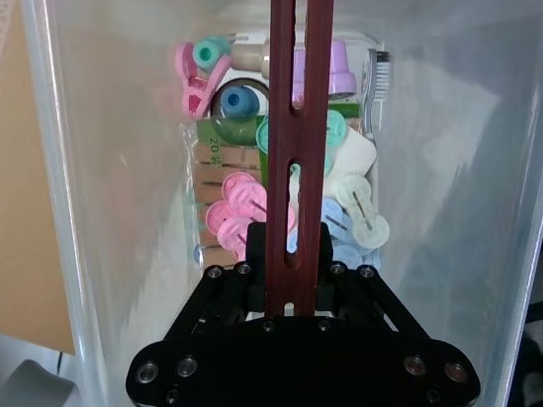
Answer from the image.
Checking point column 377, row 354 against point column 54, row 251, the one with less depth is point column 377, row 354.
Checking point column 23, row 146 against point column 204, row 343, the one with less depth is point column 204, row 343.
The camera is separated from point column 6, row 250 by 46.8 centimetres.
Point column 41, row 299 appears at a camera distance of 49.0 centimetres.
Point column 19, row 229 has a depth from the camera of 46.3 centimetres.
